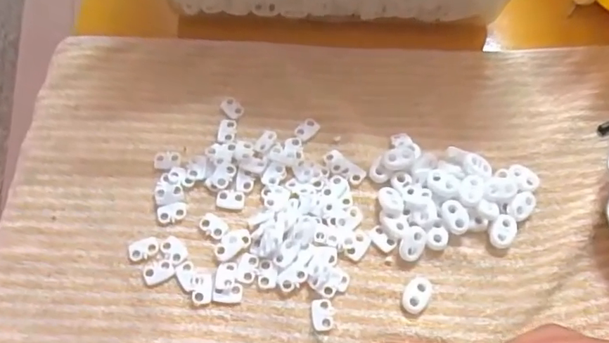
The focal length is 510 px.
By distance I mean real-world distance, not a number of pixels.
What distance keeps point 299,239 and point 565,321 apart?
0.169 meters

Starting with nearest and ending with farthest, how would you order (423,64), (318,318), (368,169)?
(318,318) < (368,169) < (423,64)

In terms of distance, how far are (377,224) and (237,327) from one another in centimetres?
11.0

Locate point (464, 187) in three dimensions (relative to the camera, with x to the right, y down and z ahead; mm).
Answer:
(104, 10, 334)

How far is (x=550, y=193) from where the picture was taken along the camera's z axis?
347 mm

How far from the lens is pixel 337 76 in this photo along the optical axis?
1.243 feet

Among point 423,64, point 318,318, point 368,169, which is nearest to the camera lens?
point 318,318

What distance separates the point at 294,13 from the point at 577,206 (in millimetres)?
245

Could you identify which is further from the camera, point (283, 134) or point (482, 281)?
point (283, 134)

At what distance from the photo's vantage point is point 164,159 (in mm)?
355

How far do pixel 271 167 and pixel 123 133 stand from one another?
111 millimetres

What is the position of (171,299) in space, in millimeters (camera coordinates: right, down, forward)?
(-82, 79, 316)

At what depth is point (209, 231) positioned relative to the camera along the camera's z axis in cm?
33.3

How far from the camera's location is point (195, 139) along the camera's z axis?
1.197ft

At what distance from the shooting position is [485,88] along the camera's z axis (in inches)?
15.11

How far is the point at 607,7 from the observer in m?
0.404

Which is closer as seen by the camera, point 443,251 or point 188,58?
point 443,251

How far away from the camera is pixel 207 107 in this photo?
0.375m

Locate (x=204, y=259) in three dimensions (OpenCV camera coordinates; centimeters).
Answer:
(-6.3, 5.6, 32.5)

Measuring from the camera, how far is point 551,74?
0.387 m

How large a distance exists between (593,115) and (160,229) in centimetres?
31.6

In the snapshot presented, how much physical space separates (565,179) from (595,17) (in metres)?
0.156

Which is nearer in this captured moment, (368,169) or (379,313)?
(379,313)
